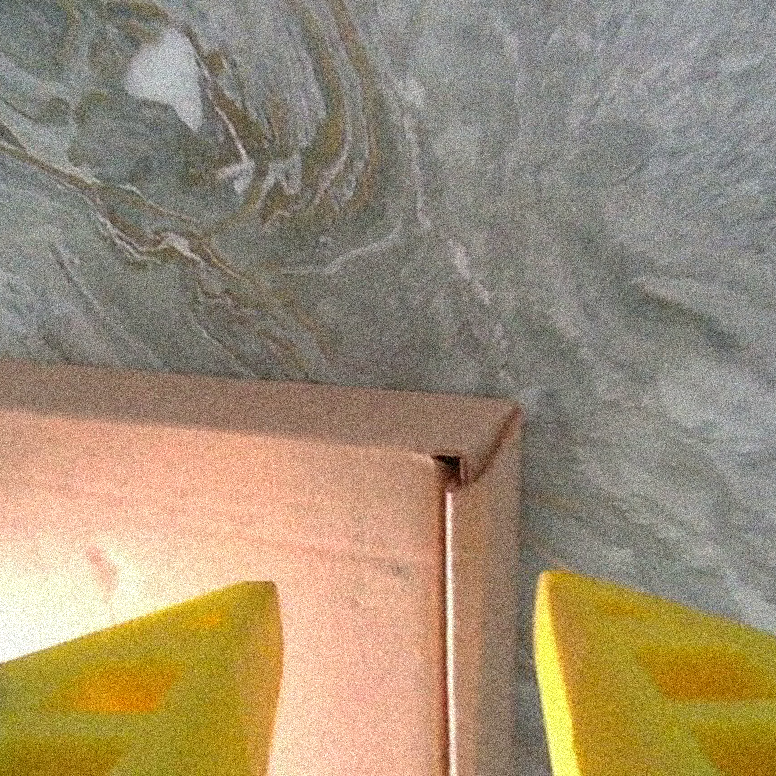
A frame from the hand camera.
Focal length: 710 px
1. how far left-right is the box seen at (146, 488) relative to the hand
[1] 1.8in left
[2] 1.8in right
1
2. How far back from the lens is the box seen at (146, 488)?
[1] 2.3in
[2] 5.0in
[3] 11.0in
2
